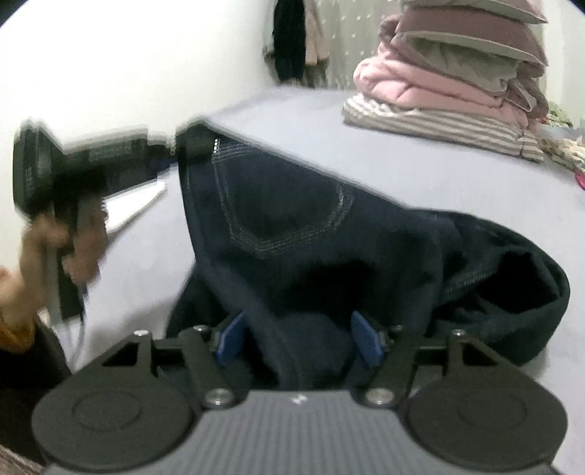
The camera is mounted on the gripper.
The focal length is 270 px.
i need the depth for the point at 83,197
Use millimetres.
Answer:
178 mm
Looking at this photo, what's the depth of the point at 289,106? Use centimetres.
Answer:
116.1 cm
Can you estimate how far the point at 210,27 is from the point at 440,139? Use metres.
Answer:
2.057 m
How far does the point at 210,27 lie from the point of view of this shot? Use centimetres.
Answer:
155.1 cm
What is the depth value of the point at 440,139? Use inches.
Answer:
25.5 in
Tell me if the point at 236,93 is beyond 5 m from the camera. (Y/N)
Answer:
N
